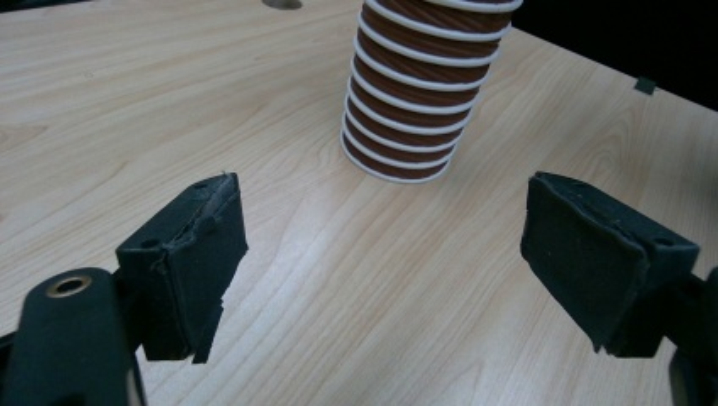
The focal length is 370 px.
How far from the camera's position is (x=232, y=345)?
167 millimetres

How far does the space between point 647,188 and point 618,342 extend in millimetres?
306

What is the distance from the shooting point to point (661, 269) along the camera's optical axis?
66 mm

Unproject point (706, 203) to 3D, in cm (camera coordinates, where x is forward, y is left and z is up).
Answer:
(30.6, -29.1, 0.0)

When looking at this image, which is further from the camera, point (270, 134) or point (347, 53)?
point (347, 53)

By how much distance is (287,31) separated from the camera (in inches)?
15.75

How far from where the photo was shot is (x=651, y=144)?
363 mm

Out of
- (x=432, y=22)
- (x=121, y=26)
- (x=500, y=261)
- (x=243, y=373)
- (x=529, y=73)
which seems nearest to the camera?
(x=243, y=373)

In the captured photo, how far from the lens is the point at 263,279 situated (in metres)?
0.192

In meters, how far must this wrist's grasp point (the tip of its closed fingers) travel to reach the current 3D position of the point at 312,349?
0.095

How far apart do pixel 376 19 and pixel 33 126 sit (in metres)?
0.232

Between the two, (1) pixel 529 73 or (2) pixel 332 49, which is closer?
(2) pixel 332 49

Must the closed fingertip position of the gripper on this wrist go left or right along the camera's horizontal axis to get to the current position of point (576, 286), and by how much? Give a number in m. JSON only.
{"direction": "right", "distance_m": 0.039}

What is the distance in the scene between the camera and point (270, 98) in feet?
1.004

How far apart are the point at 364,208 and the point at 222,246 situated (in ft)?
0.508

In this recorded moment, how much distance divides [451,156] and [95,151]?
239 millimetres

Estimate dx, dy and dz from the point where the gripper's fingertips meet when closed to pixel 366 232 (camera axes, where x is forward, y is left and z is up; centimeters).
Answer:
(11.4, 0.5, -1.6)

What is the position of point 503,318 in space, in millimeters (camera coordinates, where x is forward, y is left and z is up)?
(199, -79, -63)

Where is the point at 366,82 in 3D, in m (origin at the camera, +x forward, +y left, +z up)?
(0.225, -0.004, 0.074)

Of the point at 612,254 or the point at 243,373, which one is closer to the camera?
the point at 612,254

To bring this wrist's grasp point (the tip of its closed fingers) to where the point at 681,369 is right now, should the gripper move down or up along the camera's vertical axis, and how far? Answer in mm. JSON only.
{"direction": "down", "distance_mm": 27}

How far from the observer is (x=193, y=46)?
0.343 metres

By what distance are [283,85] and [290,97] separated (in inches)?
0.75

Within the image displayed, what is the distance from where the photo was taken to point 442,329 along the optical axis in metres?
0.190

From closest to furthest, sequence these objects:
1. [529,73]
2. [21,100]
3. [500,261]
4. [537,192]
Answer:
[537,192] < [500,261] < [21,100] < [529,73]

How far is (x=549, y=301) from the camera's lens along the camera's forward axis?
0.212m
